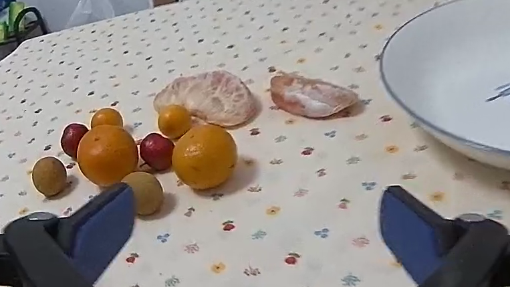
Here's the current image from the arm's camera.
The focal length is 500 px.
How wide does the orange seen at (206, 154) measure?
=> About 3.8 centimeters.
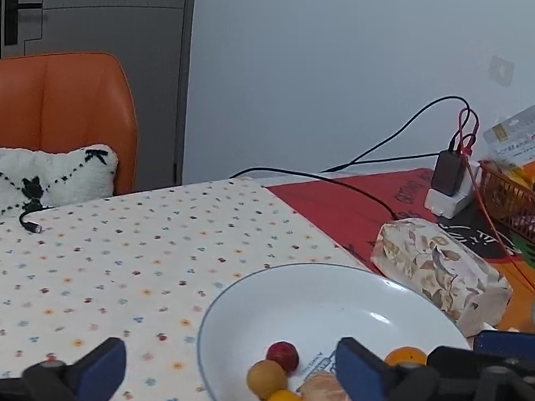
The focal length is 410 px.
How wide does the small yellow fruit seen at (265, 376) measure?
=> About 2.5 centimeters.
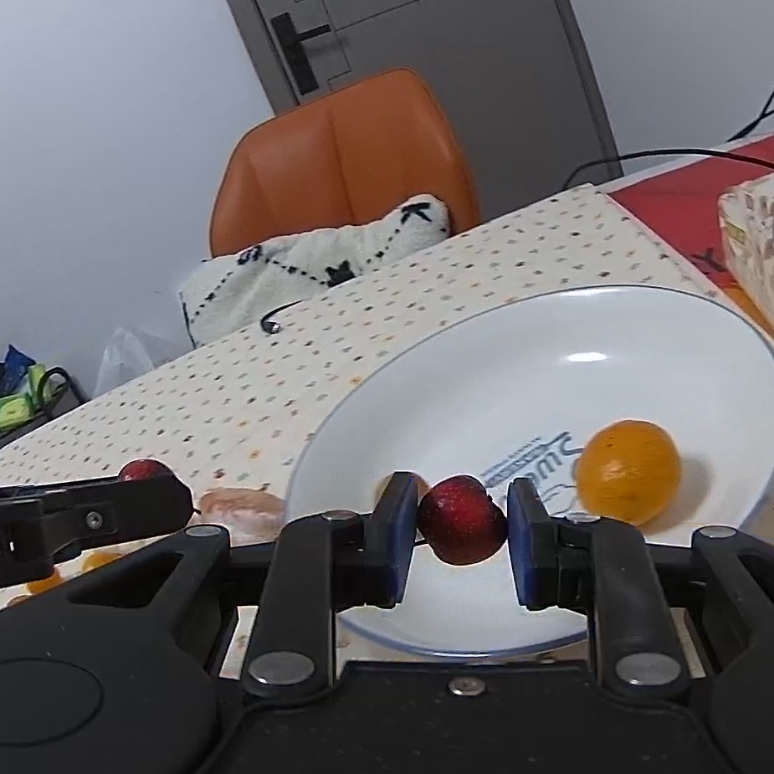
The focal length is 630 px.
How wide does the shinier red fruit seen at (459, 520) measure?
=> About 1.5 centimeters.
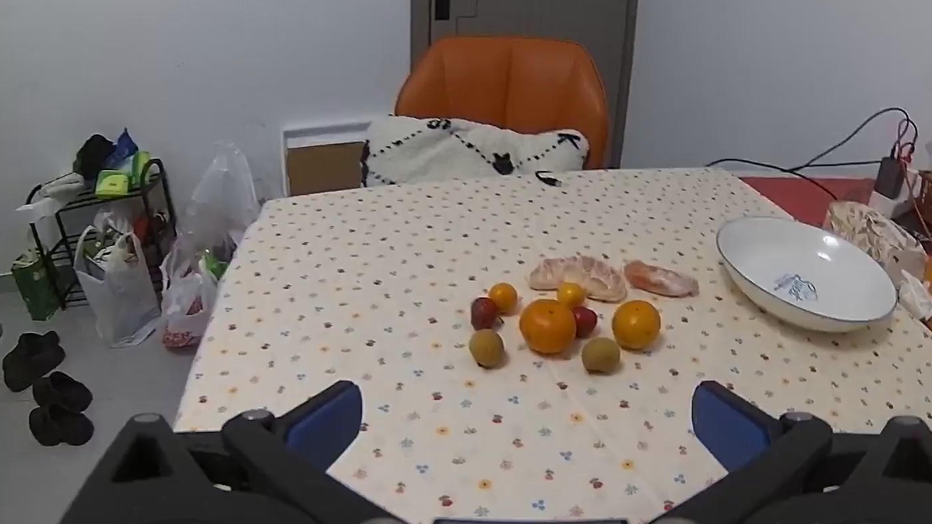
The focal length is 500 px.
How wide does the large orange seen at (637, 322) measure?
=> About 3.8 centimeters.
